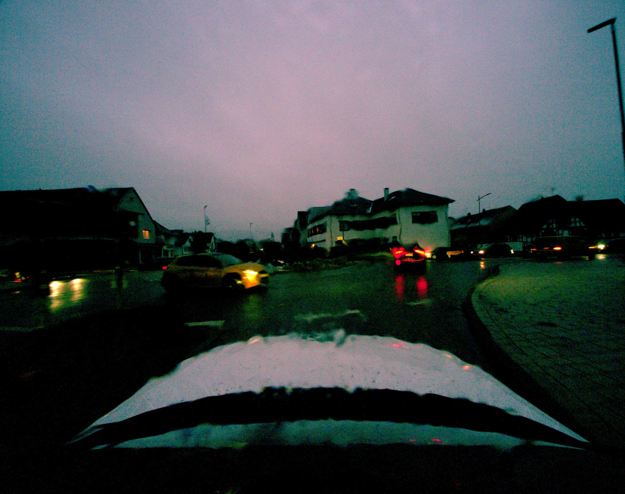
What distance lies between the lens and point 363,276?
11.2 m

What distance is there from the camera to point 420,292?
23.6ft

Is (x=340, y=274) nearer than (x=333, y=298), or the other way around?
(x=333, y=298)

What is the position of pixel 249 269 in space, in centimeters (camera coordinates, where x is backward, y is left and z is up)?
(-868, 252, -87)

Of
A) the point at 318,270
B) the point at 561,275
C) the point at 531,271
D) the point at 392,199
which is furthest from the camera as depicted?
the point at 392,199

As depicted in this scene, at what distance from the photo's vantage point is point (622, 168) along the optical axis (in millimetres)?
7537

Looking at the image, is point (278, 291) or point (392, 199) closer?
point (278, 291)

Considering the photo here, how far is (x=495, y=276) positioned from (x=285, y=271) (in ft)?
31.6

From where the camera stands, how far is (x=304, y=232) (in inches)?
2259

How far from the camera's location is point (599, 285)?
19.7 ft

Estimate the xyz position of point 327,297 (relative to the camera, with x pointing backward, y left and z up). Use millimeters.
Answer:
(-7141, -318, -1551)

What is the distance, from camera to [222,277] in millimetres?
8429

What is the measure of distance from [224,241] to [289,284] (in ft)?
26.2

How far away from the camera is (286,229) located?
64.3 metres

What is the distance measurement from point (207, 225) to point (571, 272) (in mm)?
34901

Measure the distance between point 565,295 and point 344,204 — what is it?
38239 millimetres

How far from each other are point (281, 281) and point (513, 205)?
57.0 meters

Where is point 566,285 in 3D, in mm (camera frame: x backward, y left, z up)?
(-6264, -6675, -1045)

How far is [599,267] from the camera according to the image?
9156mm

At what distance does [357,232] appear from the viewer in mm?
39709

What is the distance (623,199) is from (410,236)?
25.6m

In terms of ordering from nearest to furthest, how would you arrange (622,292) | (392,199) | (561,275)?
(622,292), (561,275), (392,199)

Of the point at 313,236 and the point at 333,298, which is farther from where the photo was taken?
the point at 313,236
